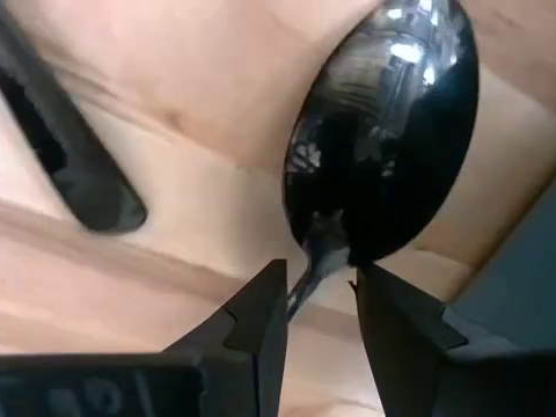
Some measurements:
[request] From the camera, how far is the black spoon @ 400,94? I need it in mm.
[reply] I'd estimate 86 mm.
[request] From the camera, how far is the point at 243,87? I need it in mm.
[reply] I'd estimate 91 mm.
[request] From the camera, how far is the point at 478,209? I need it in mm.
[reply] I'd estimate 110 mm.
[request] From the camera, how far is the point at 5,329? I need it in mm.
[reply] I'd estimate 130 mm.
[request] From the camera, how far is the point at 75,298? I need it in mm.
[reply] I'd estimate 124 mm.
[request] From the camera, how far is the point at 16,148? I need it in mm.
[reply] I'd estimate 97 mm.
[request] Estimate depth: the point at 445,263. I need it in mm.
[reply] Depth: 121 mm.
